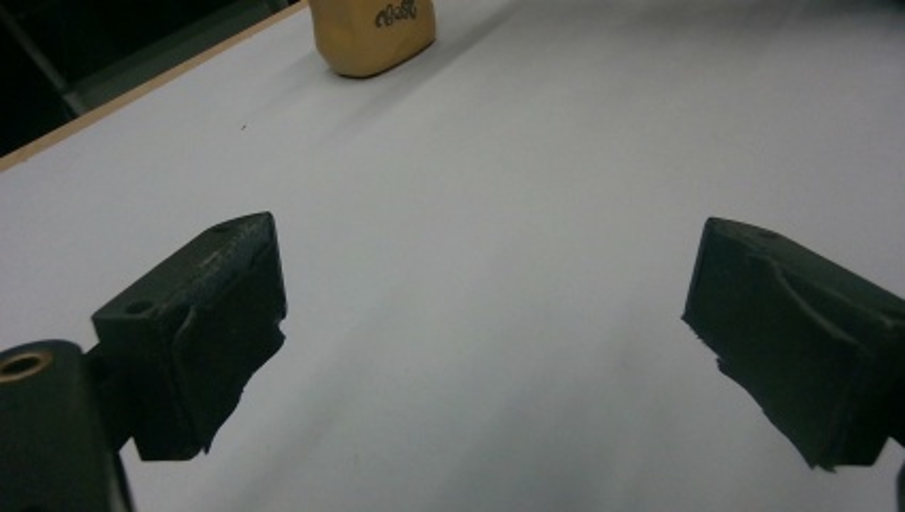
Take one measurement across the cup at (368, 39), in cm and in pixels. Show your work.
True size ≈ 8.0 cm
Opposite edges: (314, 39), (434, 39)
Apparent size = 434 - 314 = 120 px
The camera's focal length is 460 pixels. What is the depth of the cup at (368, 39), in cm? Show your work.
Depth = focal length · true size / apparent size = 460 · 8.0 / 120 = 30.7 cm
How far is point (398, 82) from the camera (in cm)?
30.0
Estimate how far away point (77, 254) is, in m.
0.232
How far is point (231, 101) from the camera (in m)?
0.329
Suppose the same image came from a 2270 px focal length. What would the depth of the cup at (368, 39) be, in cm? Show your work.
Depth = focal length · true size / apparent size = 2270 · 8.0 / 120 = 151.3 cm
